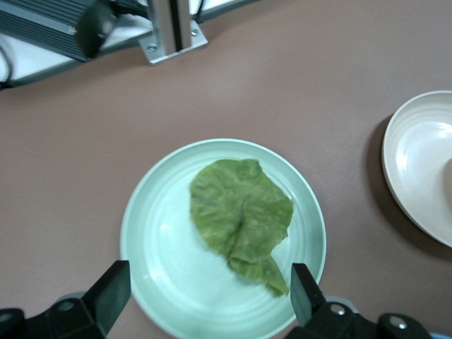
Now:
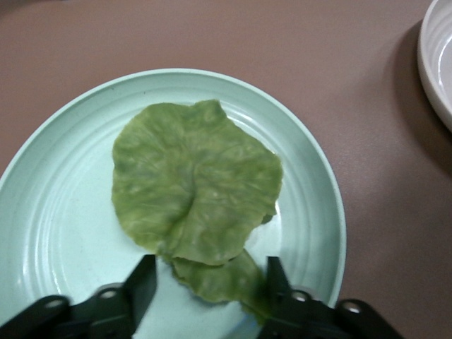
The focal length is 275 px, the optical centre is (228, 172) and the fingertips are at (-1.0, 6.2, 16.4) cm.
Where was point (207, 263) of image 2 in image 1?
[249, 261]
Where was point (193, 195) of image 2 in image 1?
[242, 221]
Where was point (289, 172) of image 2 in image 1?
[296, 209]
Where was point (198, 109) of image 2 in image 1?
[245, 164]
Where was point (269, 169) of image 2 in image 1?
[286, 209]
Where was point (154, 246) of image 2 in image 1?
[217, 249]
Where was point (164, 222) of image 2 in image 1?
[225, 235]
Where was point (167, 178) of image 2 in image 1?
[225, 208]
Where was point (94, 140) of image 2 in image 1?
[178, 176]
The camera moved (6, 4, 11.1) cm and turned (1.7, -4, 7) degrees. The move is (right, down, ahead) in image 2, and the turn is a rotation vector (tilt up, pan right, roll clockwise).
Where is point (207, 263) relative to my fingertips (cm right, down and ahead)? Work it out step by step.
Match in image 1: (249, 261)
Lens distortion: small
Without the rotation = (249, 261) rotated by (-1.7, 4, -7) degrees = (280, 266)
Shift in x = 280 - 207 = 73 px
Pixels from centre = 280 - 228 = 52 px
Depth = (focal length × move right - pixels from centre × move ahead) / shift = (275 × 6 - 52 × 11.1) / 73 = (1650 - 577.2) / 73 = 1072.8 / 73 = 14.7 cm
Right of the camera = (x - centre x) × depth / focal length = (207 - 228) × 14.7 / 275 = -1.1 cm
Down from the camera = (y - centre y) × depth / focal length = (263 - 172) × 14.7 / 275 = 4.9 cm
From the fingertips = (right, down, depth) - fingertips = (-1.1, 4.9, 14.7) - (-1.0, 6.2, 16.4) = (-0.1, -1.3, -1.7) cm
Between the fingers? maybe
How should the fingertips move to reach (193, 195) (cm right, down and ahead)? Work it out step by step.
Match in image 1: (242, 221)
Lens distortion: small
Without the rotation = (242, 221) rotated by (-1.7, 4, -7) degrees = (268, 227)
Shift in x = 268 - 193 = 75 px
Pixels from centre = 268 - 228 = 40 px
Depth = (focal length × move right - pixels from centre × move ahead) / shift = (275 × 6 - 40 × 11.1) / 75 = (1650 - 444) / 75 = 1206 / 75 = 16.1 cm
Right of the camera = (x - centre x) × depth / focal length = (193 - 228) × 16.1 / 275 = -2.0 cm
Down from the camera = (y - centre y) × depth / focal length = (195 - 172) × 16.1 / 275 = 1.3 cm
From the fingertips = (right, down, depth) - fingertips = (-2.0, 1.3, 16.1) - (-1.0, 6.2, 16.4) = (-1.0, -4.9, -0.3) cm
Between the fingers? no
